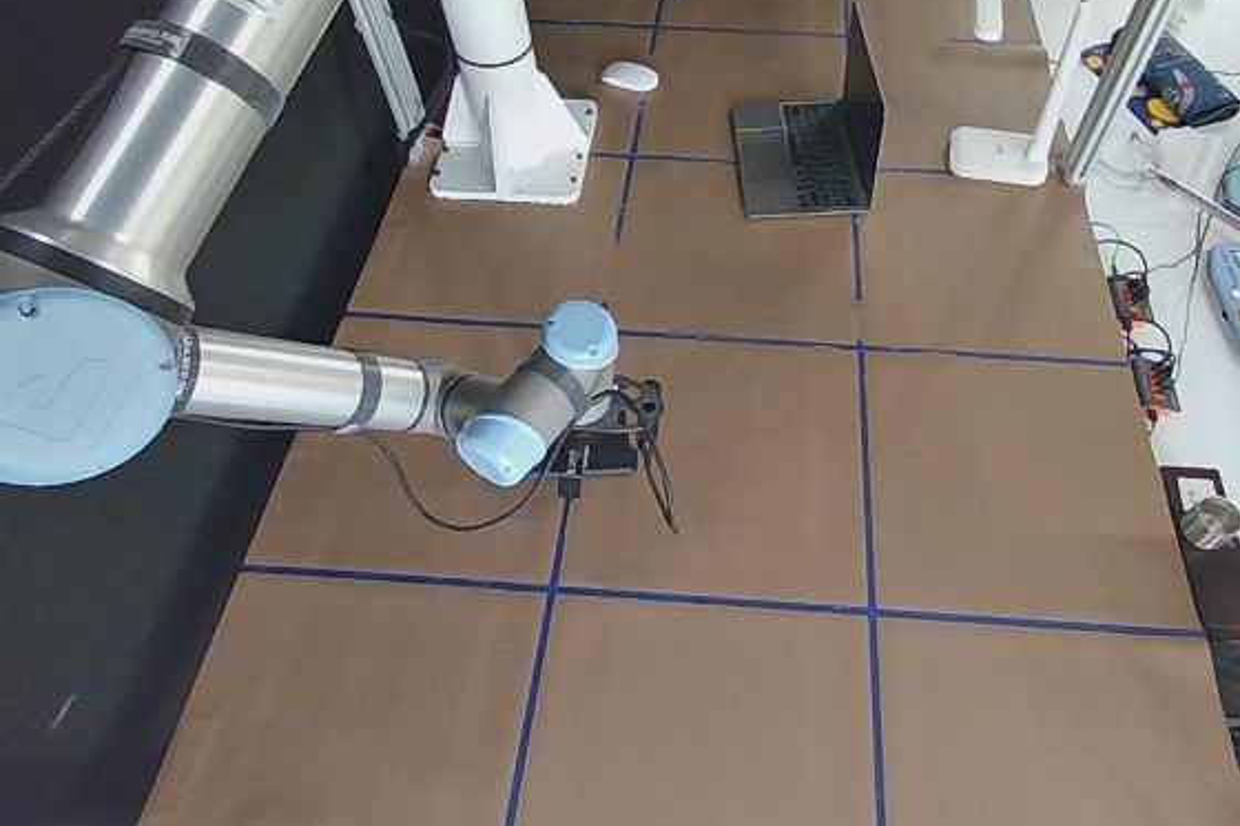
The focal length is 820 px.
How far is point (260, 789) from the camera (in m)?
0.897
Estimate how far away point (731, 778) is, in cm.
90.2
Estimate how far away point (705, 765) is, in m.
0.910
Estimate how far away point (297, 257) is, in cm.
130.4
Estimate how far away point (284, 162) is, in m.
1.232
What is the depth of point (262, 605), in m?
1.011
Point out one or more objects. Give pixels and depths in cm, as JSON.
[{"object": "white computer mouse", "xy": [616, 74], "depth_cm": 158.6}, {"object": "orange black adapter box", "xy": [1132, 297], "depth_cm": 137.9}, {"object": "black box under cup", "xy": [1225, 596], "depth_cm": 105.7}, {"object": "navy space pattern pouch", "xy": [1176, 87], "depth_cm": 172.3}, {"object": "metal cup", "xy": [1207, 523], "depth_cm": 108.2}, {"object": "white desk lamp", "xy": [977, 153], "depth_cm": 145.2}]
